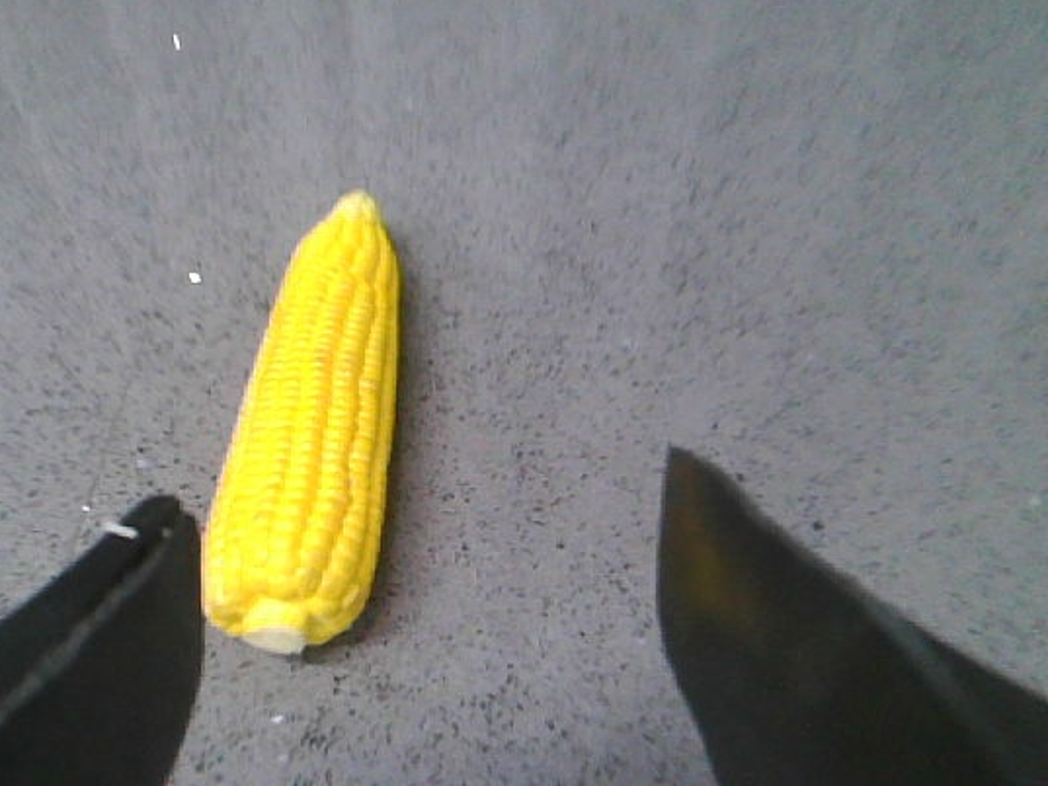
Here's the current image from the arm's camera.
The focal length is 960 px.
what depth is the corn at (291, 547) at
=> 25.7 cm
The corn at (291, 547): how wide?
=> 4.7 cm
